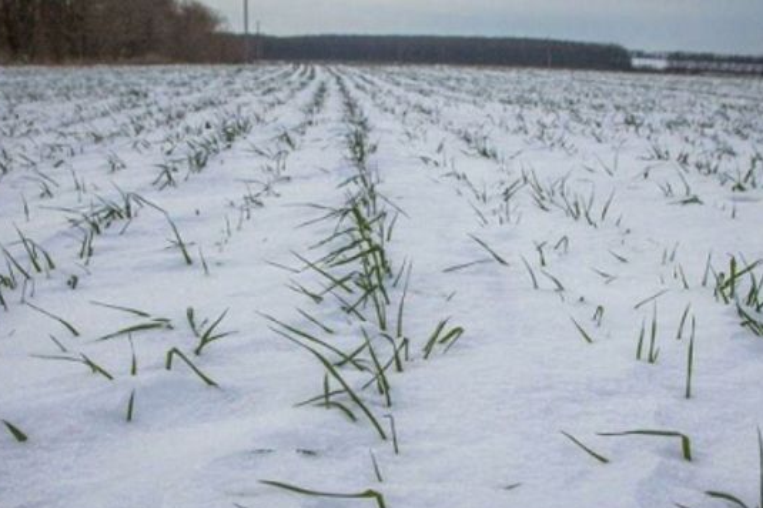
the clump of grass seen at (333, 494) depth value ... 40 centimeters.
